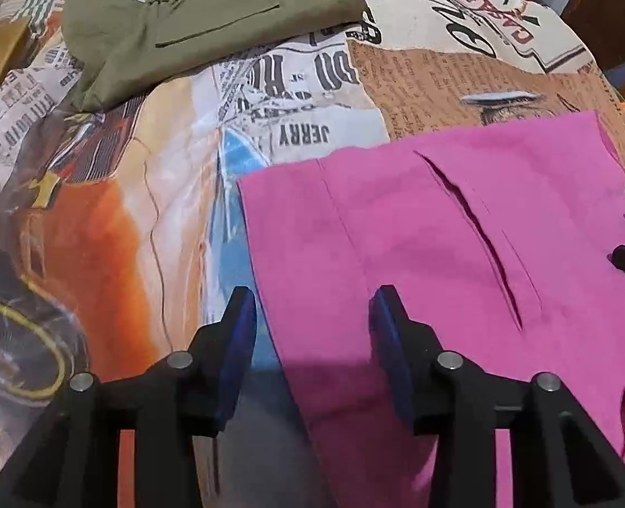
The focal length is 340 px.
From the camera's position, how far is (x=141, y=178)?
189 mm

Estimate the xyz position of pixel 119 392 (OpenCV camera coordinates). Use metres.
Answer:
(-0.048, 0.036, 0.071)

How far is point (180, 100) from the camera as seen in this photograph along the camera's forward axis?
234mm

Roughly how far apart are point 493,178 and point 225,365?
0.170 metres

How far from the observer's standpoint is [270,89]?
23.6 cm

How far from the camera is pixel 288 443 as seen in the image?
0.112 meters

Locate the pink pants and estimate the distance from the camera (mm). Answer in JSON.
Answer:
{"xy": [452, 241], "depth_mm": 142}

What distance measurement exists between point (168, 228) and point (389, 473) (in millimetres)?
153

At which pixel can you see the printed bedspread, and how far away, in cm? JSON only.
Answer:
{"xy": [102, 208], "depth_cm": 18.8}

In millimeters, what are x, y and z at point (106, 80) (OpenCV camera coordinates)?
(-189, -151, 238)

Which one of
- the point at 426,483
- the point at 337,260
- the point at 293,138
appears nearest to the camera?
the point at 426,483

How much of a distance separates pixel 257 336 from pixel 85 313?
12.3cm

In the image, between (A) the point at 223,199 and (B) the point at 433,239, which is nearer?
(B) the point at 433,239

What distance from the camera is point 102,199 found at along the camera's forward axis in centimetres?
19.3

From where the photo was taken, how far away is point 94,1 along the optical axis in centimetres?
25.0

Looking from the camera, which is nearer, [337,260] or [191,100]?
[337,260]

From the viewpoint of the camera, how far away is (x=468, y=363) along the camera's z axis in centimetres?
7.8

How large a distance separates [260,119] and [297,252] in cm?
10.9

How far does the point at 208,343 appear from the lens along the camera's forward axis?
8.9 cm
